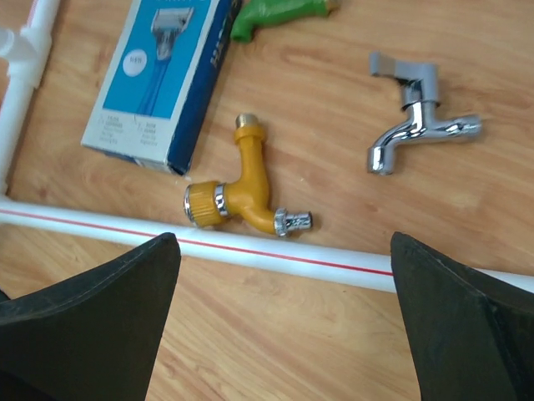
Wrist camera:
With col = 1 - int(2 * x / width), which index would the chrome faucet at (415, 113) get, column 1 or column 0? Column 0.
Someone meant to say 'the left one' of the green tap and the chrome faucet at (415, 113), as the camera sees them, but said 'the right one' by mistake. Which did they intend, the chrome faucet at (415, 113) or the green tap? The green tap.
